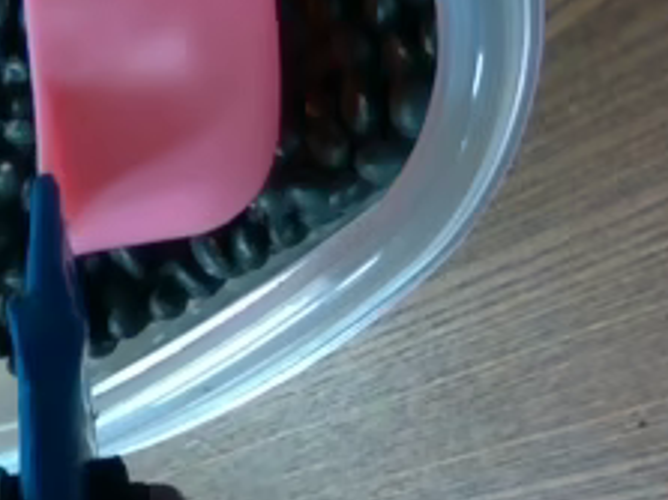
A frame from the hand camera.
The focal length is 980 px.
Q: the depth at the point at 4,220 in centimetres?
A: 19.9
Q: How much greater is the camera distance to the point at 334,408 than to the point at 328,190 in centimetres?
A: 5.7
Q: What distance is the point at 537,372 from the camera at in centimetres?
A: 20.4
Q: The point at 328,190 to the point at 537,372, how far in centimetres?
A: 6.2
